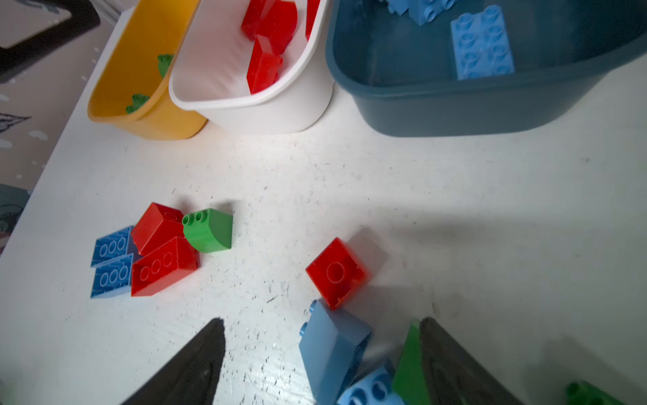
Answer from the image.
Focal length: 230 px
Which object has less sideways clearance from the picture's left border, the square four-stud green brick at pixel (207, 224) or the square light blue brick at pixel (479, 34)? The square four-stud green brick
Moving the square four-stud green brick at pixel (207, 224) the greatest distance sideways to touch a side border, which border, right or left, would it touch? Right
